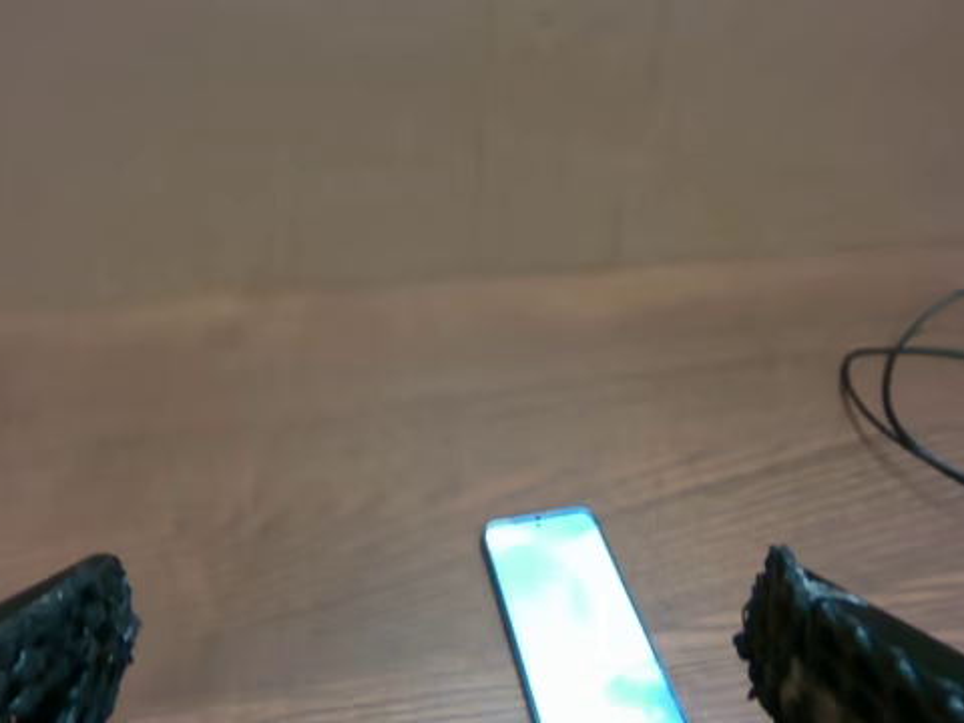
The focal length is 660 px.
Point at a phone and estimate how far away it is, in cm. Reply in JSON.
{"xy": [595, 679], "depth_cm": 34.6}
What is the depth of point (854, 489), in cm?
46.0
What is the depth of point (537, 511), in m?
0.437
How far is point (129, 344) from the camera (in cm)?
55.3
